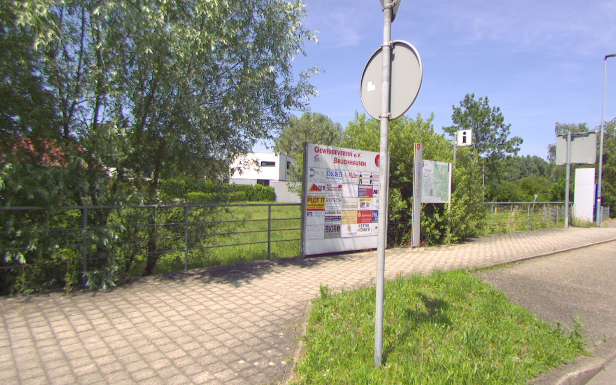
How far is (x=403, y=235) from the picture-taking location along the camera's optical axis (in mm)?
10112

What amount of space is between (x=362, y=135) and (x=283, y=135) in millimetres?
2627

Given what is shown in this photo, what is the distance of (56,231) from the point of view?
212 inches

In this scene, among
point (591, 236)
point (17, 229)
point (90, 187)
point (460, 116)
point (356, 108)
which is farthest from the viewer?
point (460, 116)

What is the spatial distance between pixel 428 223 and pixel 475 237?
2.94 metres

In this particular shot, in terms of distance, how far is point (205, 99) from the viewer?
260 inches

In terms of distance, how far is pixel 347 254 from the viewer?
26.9ft

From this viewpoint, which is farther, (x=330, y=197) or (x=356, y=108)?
(x=356, y=108)

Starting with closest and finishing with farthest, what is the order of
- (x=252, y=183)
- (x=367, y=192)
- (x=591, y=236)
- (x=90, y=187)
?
(x=90, y=187), (x=367, y=192), (x=591, y=236), (x=252, y=183)

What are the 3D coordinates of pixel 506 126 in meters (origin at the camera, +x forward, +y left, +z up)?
(46.65, -22.86, 7.27)

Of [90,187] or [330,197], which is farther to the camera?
[330,197]

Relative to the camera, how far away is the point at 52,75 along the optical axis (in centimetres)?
503

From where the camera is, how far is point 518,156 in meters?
48.8

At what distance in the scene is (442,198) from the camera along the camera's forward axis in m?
10.3

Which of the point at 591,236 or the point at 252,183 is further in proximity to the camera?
the point at 252,183

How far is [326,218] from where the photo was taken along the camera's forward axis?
308 inches

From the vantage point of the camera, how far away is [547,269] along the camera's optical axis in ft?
25.7

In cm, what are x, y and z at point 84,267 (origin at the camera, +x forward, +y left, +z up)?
(601, 326, -105)

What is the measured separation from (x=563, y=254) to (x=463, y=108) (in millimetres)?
44486

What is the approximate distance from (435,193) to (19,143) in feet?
27.8

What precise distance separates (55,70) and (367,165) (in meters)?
5.80

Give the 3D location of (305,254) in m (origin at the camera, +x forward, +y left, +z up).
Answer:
(7.69, 0.03, -1.13)

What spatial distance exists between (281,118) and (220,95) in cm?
128
